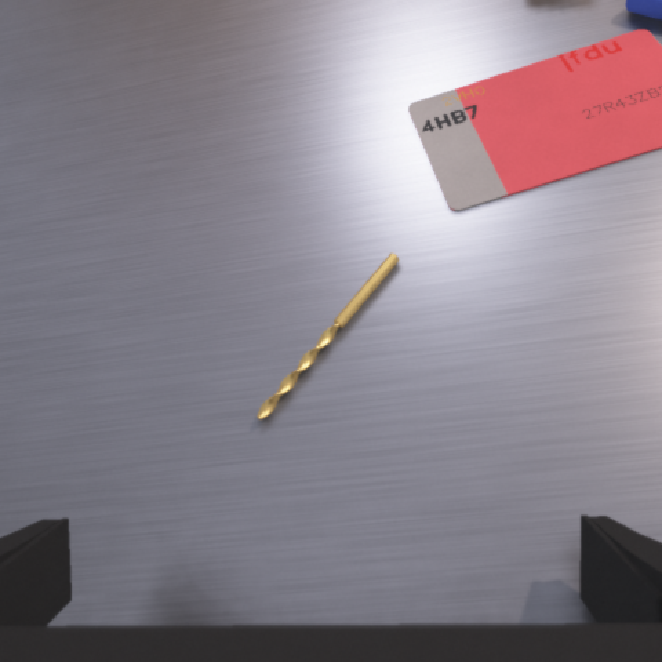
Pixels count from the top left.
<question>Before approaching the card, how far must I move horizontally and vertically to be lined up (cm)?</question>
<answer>7.0 centimeters to the right and 10.9 centimeters up should do it.</answer>
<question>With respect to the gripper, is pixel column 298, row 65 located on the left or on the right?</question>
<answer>Pretty sure it's left.</answer>
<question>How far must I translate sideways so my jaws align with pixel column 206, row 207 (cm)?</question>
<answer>Just about 4.7 centimeters to the left.</answer>
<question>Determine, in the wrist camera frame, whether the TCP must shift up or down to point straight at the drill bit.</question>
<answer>Direction: up.</answer>
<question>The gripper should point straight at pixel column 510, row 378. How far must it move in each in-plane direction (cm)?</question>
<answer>The move is 4.5 centimeters to the right and 3.2 centimeters up.</answer>
